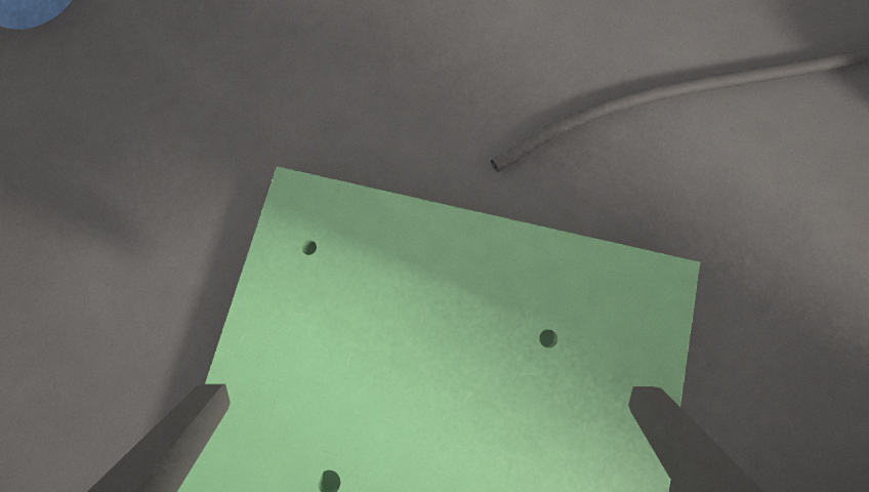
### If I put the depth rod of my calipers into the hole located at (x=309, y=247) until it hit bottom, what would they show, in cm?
around 0.6 centimetres

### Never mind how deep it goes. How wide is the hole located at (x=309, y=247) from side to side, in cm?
around 0.5 centimetres

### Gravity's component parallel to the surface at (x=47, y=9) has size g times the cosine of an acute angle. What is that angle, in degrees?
around 0 degrees

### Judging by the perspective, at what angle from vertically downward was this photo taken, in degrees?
around 10 degrees

